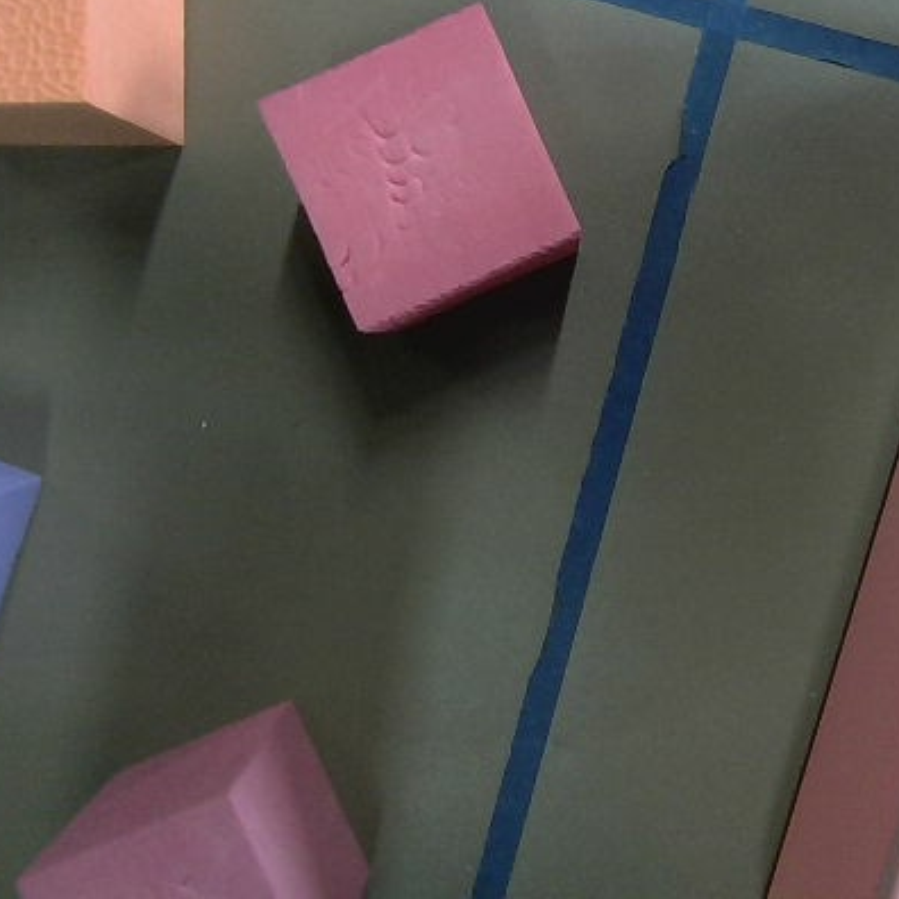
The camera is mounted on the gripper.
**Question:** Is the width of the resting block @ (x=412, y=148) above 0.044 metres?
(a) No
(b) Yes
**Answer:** b

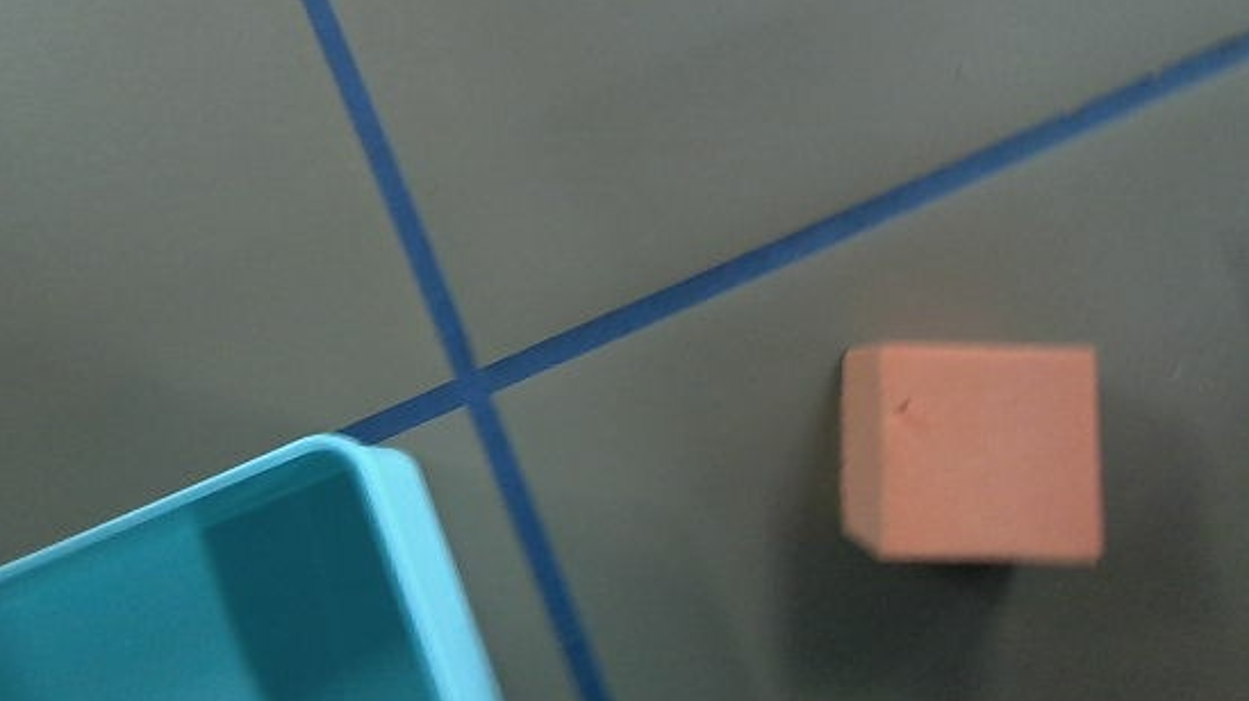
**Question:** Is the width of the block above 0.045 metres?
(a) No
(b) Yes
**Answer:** b

